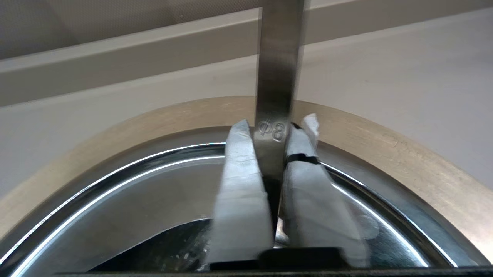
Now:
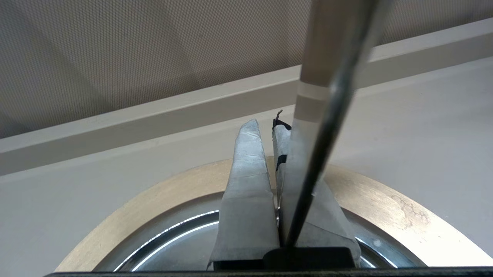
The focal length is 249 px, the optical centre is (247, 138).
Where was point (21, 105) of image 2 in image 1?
out of view
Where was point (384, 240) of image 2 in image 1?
[380, 177]
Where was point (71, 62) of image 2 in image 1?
out of view
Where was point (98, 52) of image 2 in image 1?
out of view
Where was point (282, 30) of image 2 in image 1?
out of view
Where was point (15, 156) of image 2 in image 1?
out of view
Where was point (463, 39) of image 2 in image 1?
out of view
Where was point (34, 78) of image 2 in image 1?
out of view
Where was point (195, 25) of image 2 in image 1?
out of view
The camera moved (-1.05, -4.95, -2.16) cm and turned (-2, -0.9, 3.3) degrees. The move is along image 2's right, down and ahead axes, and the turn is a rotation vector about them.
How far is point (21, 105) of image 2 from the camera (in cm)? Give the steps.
Same point in image 1: out of view, so can't triangulate
Depth by eye: about 19.2 cm
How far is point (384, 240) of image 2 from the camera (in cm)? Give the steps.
Same point in image 1: (380, 177)
Lens distortion: small
Without the rotation = (380, 177) rotated by (2, 0.9, -3.3) degrees = (386, 161)
Disparity in y = 161 - 240 = -79 px
Pixels from centre = 161 - 138 = 23 px
Depth = (focal length * move down - pixels from centre * move ahead) / disparity = (249 * (-4.95) - 23 * (-2.16)) / (-79) = (-1232.55 - (-49.68)) / (-79) = -1182.87 / (-79) = 15.0 cm
